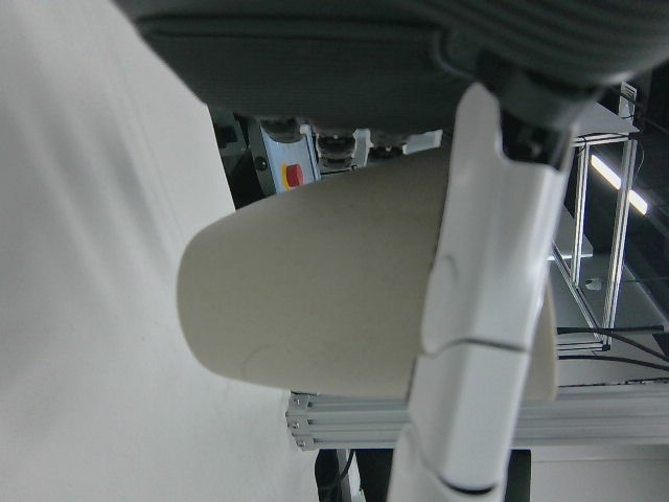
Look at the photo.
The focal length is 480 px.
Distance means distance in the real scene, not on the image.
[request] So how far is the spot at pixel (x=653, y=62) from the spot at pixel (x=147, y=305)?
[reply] approximately 31.4 centimeters
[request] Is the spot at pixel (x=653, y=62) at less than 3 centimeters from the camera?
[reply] no
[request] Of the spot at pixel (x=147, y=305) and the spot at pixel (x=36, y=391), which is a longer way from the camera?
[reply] the spot at pixel (x=147, y=305)
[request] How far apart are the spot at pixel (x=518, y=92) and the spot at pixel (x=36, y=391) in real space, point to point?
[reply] approximately 24.6 centimeters
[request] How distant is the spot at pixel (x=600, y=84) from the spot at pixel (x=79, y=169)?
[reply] approximately 27.2 centimeters
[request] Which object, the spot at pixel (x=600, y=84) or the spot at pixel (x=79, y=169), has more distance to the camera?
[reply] the spot at pixel (x=79, y=169)
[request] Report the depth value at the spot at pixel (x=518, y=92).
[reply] approximately 6.8 centimeters
